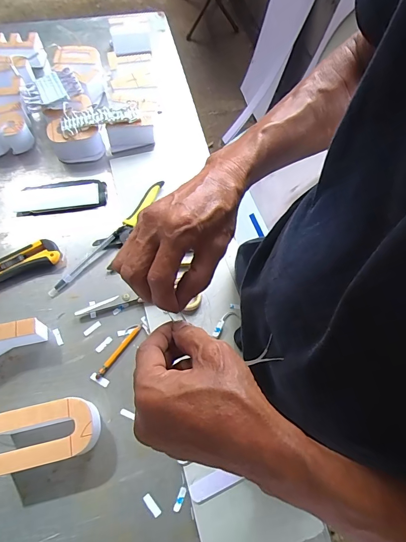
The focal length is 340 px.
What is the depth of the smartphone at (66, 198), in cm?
57.1
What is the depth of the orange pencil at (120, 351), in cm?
46.8
